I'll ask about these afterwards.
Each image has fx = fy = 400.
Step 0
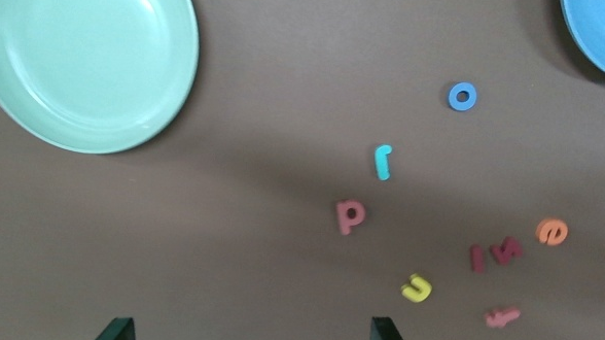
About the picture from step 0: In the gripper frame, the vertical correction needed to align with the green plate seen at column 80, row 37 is seventeen centimetres up.
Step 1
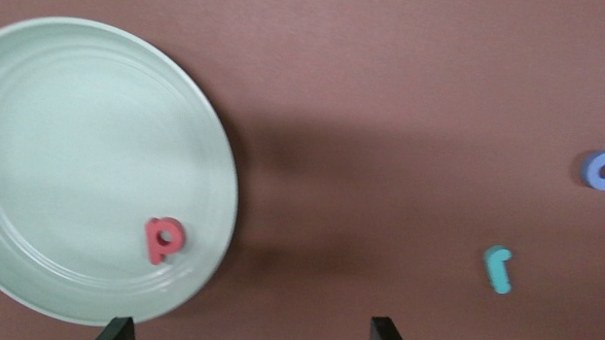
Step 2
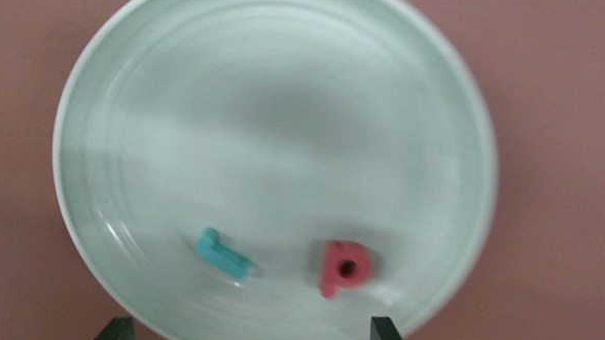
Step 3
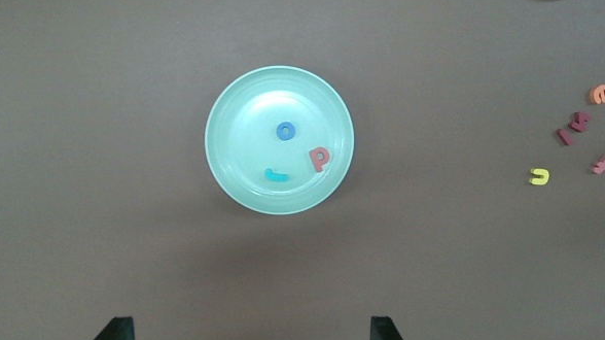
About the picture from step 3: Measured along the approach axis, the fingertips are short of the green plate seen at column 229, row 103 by thirty-eight centimetres.
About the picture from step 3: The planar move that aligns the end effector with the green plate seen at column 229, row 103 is six centimetres to the left and twelve centimetres up.
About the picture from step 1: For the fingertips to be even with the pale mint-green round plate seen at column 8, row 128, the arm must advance eleven centimetres.
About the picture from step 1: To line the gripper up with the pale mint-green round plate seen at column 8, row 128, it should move seventeen centimetres to the left and eight centimetres up.
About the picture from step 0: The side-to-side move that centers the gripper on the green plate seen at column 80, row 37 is seventeen centimetres to the left.
